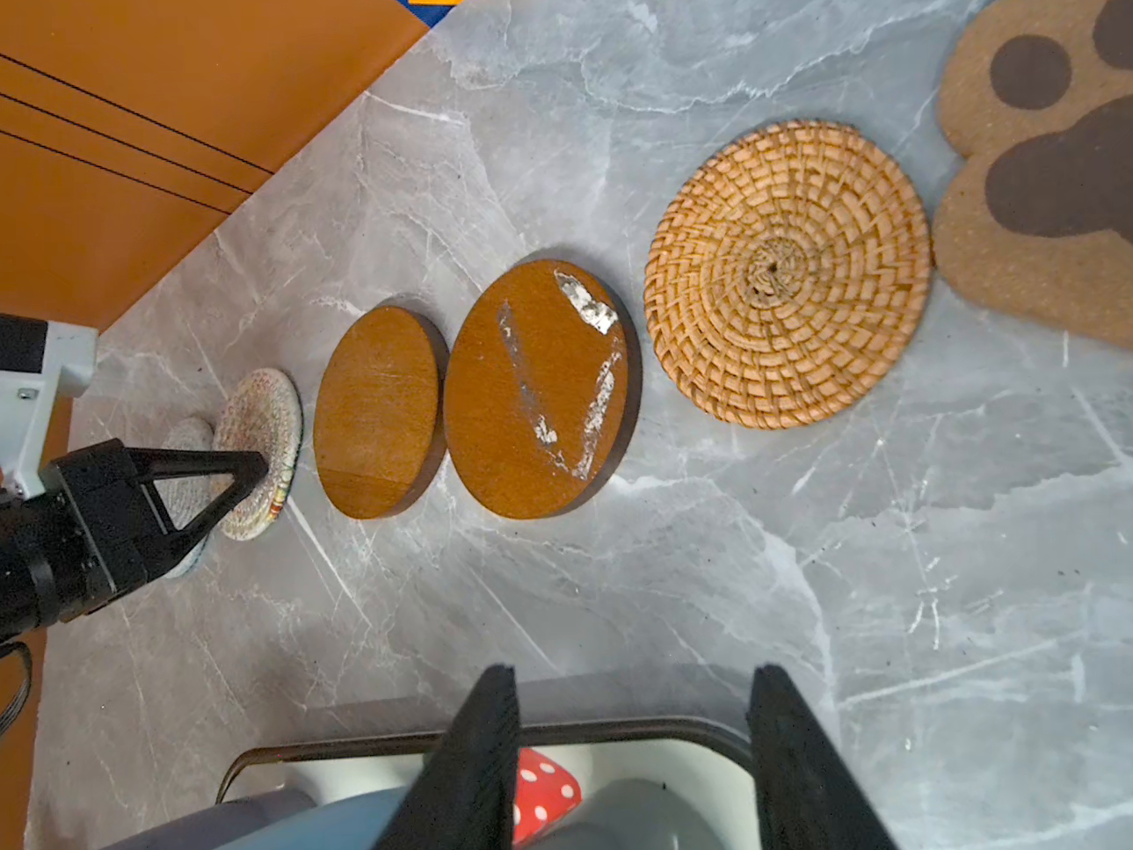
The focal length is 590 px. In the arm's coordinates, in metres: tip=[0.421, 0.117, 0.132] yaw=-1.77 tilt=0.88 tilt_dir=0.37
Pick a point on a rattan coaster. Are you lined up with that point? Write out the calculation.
Rattan coaster: pixel (788, 271)
Going straight down, the gripper lands at: (838, 601)
Offset right in the image ≈ -0.007 m
Offset up in the image ≈ 0.105 m
Image right, in the arm's axes = (cos(yaw), sin(yaw)) = (cos(-1.77), sin(-1.77)) = (-0.198, -0.980)
Image up, in the arm's axes = (-sin(yaw), cos(yaw)) = (0.980, -0.198)
Move = offset right * image right + offset up * image up = -0.007 * (-0.198, -0.980) + 0.105 * (0.980, -0.198) = (0.104, -0.014) m
New position = tip + move = (0.421, 0.117) + (0.104, -0.014) = (0.525, 0.103) m
Length of the move = sqrt(0.104^2 + (-0.014)^2) = 0.105 m
Lined up (within 0.02 m)? 0.105 >= 0.02, so no
